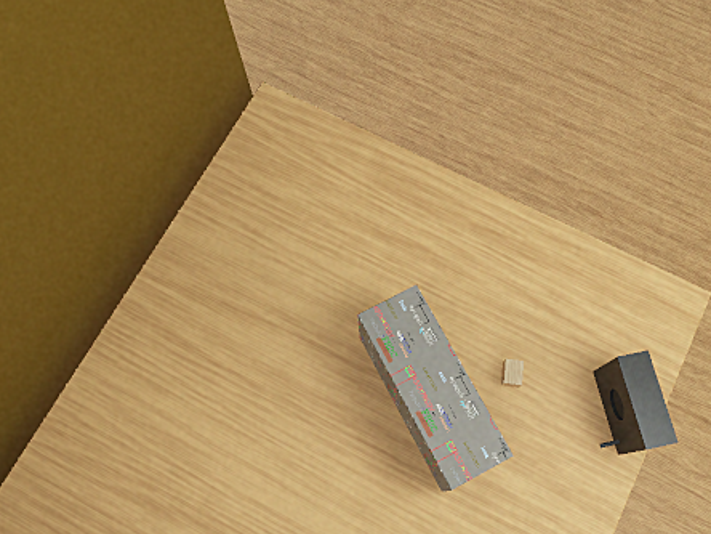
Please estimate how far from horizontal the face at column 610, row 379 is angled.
about 90 deg
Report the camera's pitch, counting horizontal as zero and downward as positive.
about 71 deg
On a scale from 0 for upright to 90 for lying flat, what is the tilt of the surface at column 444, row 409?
about 90 deg
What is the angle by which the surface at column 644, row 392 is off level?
about 0 deg
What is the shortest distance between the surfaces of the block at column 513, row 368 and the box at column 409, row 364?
about 0.061 meters
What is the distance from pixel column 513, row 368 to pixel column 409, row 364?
about 0.190 meters
